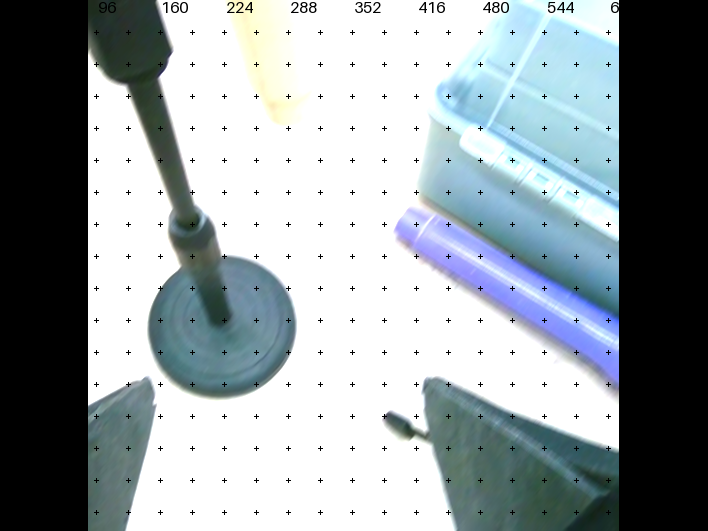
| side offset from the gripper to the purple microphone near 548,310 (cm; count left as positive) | -18.6 |
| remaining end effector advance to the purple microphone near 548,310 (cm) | 14.8 |
